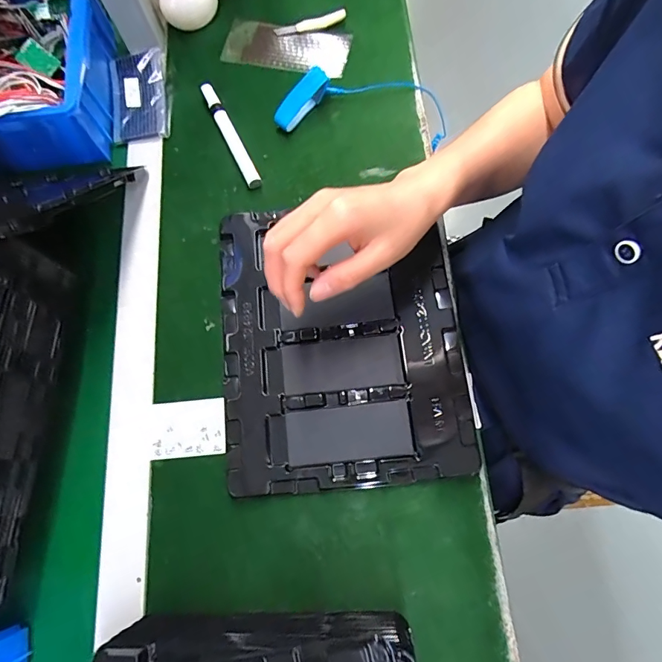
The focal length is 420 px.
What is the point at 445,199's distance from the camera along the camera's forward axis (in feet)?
1.056

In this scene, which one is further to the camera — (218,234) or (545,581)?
(545,581)

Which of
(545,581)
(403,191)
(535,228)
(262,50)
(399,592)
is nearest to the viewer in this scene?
(535,228)

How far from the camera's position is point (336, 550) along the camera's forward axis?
35.2 centimetres

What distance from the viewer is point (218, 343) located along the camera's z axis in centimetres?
41.1

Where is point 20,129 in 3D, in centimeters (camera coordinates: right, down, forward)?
(-29.8, -19.4, 40.2)

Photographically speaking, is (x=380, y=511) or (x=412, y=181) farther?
(x=380, y=511)

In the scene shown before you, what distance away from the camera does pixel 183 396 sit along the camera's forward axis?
398 millimetres

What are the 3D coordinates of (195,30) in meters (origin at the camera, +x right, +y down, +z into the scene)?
(-0.168, -0.374, 0.521)

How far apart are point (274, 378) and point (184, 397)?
9.0cm

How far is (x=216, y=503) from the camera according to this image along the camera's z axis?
14.63 inches

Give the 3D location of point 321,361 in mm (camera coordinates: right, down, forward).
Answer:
(-9, 28, 391)

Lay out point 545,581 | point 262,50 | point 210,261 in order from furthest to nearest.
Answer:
1. point 545,581
2. point 262,50
3. point 210,261

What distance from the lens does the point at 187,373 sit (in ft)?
1.325

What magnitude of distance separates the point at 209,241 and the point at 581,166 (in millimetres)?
340

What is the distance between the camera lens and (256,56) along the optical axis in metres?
0.503

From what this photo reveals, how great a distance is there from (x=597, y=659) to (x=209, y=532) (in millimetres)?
972

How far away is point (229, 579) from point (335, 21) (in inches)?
23.96

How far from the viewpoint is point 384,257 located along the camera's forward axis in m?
0.296

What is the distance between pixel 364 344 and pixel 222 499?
188 millimetres

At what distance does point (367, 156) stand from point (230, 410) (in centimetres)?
30.6

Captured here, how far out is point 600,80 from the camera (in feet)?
0.785

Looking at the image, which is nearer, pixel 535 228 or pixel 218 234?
pixel 535 228
